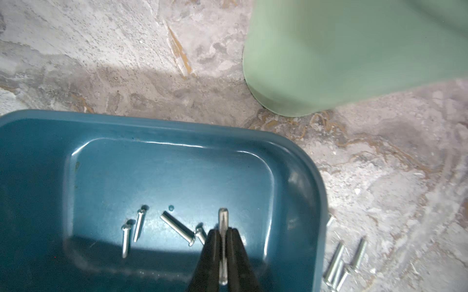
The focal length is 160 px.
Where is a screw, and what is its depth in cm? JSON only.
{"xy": [173, 222], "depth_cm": 17.4}
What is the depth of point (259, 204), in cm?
17.5
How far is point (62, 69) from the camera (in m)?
0.173
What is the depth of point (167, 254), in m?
0.177
